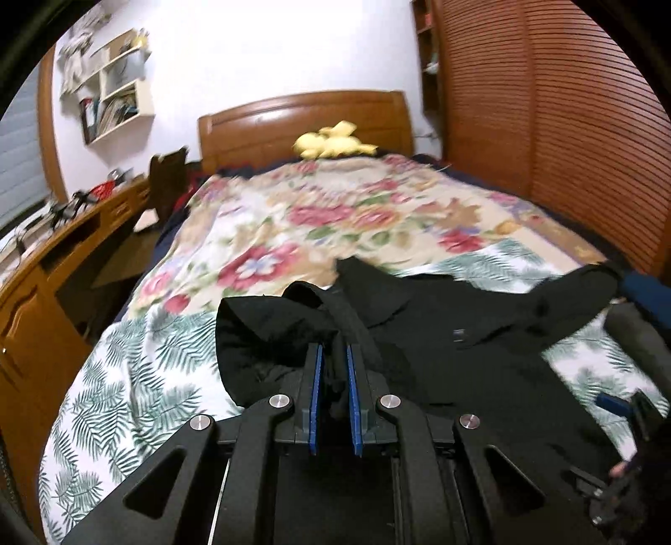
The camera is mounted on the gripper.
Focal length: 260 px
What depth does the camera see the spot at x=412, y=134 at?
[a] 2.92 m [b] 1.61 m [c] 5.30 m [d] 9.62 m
[b] 1.61 m
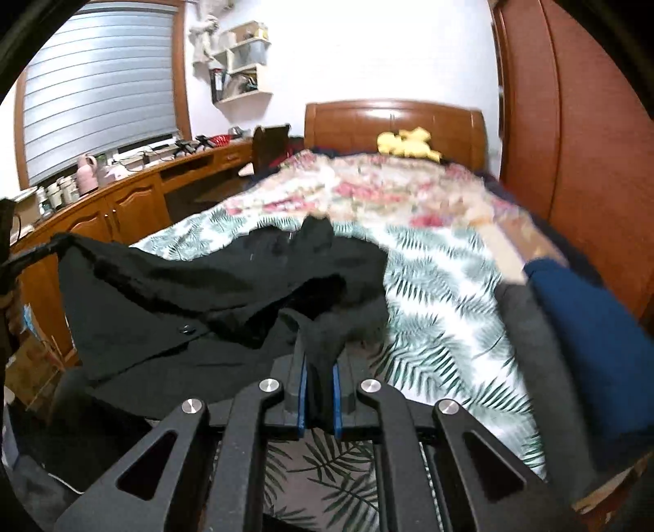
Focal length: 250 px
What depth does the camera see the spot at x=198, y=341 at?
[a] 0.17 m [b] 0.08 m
[a] 0.17 m
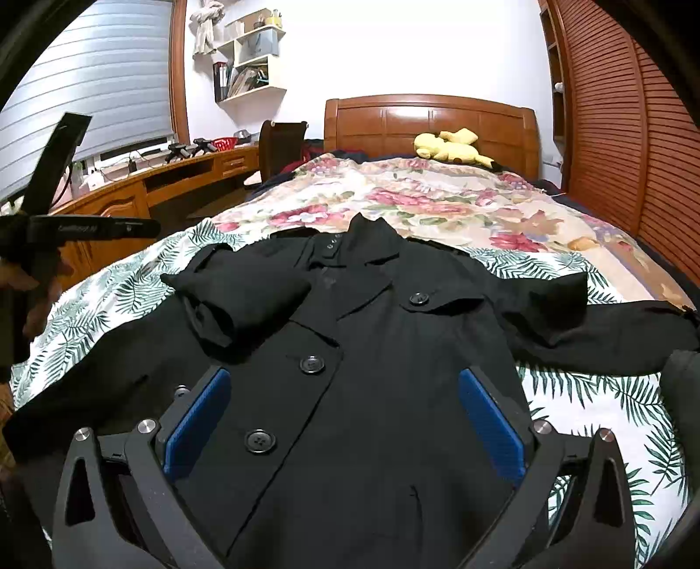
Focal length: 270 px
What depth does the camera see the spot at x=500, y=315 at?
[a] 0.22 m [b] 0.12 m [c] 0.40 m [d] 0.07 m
[a] 0.22 m
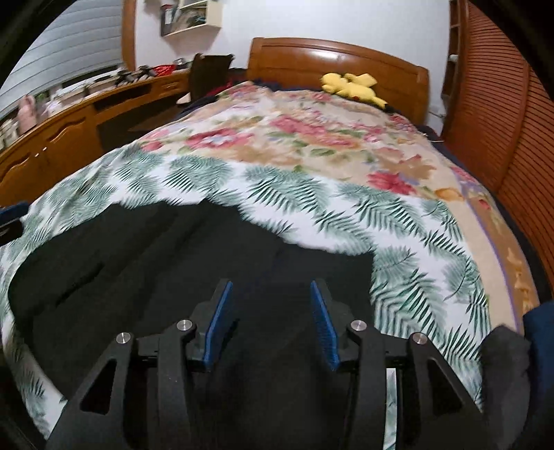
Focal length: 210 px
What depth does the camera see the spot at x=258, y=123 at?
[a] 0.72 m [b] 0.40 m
[a] 0.72 m
